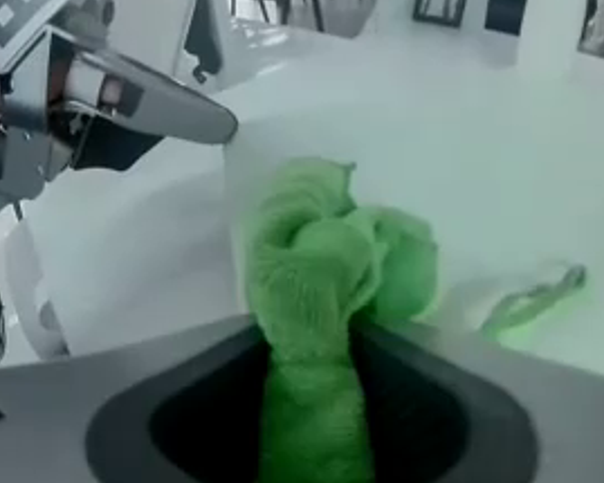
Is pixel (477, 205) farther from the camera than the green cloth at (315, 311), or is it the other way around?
pixel (477, 205)
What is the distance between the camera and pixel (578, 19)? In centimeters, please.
25.3 cm
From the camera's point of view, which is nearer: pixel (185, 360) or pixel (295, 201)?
pixel (185, 360)
